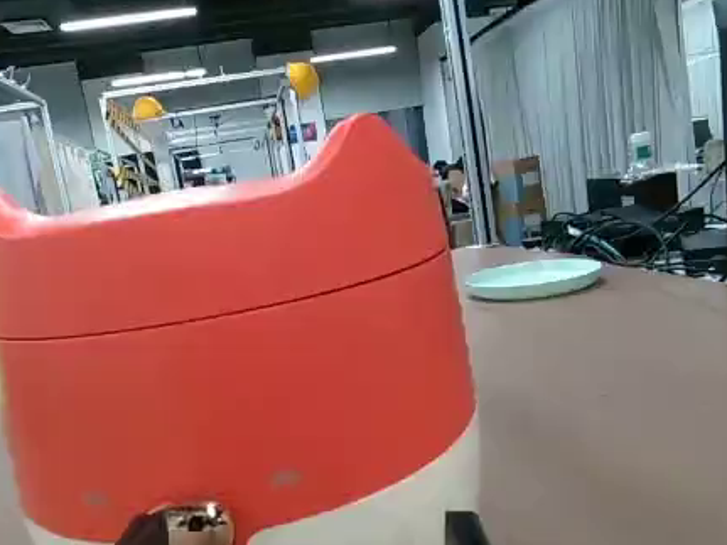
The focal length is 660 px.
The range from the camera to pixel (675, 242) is 99.0cm.
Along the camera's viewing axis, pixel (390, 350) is 19.3cm out.
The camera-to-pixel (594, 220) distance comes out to 114.3cm.
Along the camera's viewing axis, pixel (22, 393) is 19.1cm out.
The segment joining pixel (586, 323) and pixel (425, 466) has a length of 51.8cm.
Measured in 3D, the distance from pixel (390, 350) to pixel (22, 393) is 11.1cm.
